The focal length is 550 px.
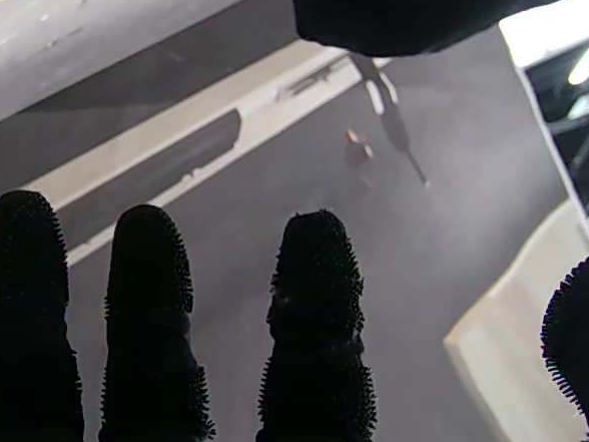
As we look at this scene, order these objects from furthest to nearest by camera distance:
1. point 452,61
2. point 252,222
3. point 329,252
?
point 452,61 → point 252,222 → point 329,252

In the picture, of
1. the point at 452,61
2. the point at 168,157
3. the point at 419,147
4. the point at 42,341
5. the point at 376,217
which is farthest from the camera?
the point at 452,61

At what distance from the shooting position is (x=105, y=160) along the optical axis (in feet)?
1.957

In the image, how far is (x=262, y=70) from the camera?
2.539ft

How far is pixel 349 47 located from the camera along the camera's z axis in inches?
12.57

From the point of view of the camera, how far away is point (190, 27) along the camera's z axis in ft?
2.291

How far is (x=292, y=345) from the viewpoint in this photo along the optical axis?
11.5cm

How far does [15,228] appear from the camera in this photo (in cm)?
9.9

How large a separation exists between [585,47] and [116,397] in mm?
5691

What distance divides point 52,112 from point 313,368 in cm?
54.0

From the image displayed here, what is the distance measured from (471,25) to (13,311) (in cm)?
28.0

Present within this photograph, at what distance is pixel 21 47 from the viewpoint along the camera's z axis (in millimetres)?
373

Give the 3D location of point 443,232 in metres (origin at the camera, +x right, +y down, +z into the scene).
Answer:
(0.234, 0.019, 0.994)

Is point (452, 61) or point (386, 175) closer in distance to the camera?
point (386, 175)

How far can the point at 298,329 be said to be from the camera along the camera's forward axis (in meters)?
0.116

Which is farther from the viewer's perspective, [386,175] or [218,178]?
[386,175]

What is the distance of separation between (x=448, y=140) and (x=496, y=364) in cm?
39.1

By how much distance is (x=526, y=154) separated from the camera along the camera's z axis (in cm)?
120.5

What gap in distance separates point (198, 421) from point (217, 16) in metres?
0.699

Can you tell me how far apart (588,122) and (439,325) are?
4.658 m

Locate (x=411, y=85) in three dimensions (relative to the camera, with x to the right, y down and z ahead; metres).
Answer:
(0.184, -0.225, 0.991)

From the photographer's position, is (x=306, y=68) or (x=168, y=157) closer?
(x=168, y=157)

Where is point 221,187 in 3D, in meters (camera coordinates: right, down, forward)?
(-0.094, -0.042, 0.704)
